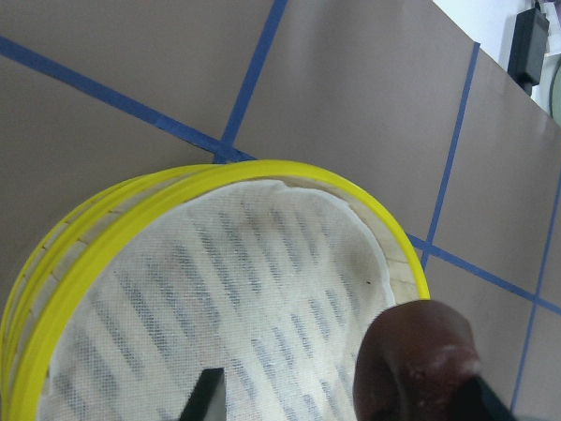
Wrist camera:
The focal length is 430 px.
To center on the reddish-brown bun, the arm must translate right.
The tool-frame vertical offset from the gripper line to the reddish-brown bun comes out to 1.3 cm up.
